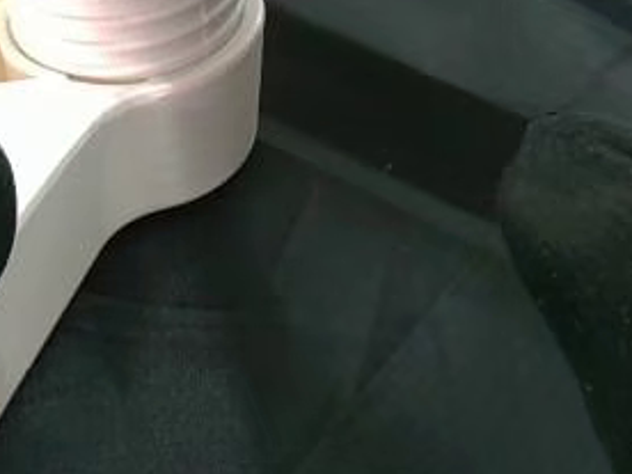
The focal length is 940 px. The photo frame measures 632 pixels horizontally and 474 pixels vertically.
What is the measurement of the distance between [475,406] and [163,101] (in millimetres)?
97

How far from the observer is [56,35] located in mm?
193

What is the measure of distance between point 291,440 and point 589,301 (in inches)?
5.31

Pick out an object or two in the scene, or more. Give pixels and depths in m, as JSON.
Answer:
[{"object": "corner socket", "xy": [172, 99], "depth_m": 0.206}]

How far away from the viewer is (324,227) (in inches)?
9.99

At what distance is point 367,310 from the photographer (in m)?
0.24

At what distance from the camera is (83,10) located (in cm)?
18.7

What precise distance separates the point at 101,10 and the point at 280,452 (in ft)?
0.34

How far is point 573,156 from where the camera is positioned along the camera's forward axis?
0.09 meters

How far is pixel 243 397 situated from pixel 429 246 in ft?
0.21

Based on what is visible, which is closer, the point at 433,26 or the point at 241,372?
the point at 241,372

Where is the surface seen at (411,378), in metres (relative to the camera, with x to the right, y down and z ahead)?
(0.021, 0.032, 0.224)

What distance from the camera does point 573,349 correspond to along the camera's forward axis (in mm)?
92

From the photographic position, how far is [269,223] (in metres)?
0.25

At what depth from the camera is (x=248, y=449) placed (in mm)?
212

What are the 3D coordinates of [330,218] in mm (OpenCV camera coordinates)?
(4, -6, 256)
